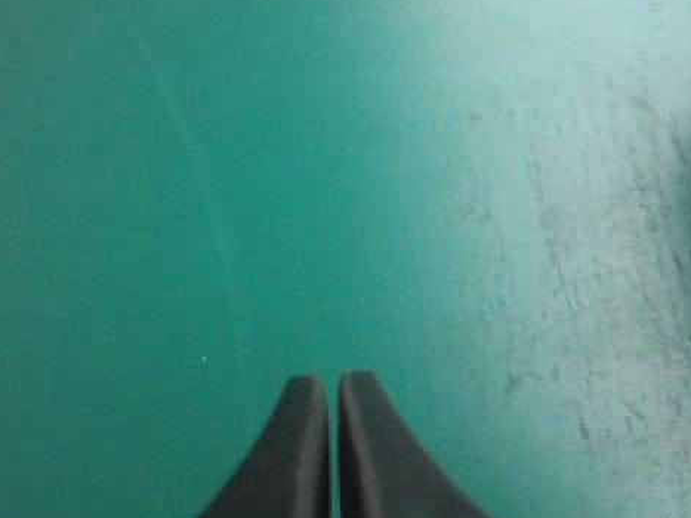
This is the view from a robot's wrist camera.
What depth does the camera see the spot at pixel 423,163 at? 0.364 m
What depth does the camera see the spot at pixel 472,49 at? 0.372 m
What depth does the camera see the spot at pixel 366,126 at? 0.378 m
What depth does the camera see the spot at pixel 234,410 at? 0.358 m
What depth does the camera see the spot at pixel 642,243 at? 0.326 m
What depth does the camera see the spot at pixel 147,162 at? 0.414 m
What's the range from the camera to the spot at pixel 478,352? 0.333 m
